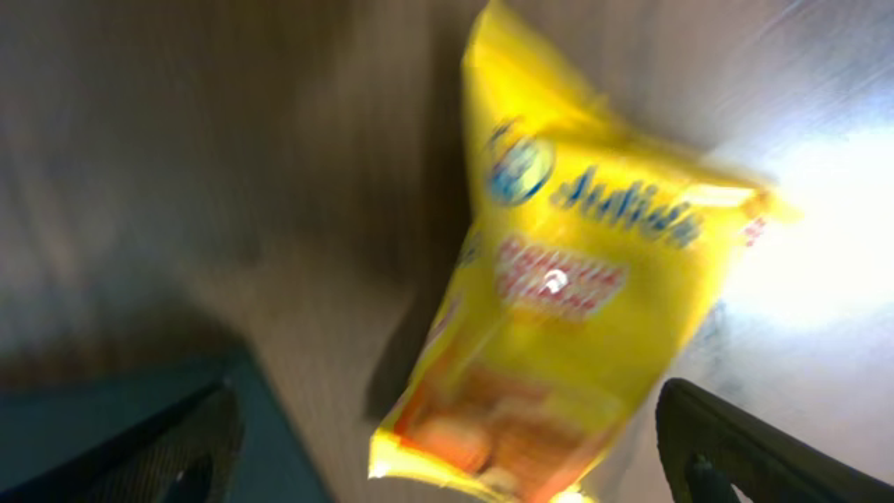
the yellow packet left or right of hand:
right
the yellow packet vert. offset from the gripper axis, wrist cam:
up: 43 millimetres
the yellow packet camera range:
77 millimetres
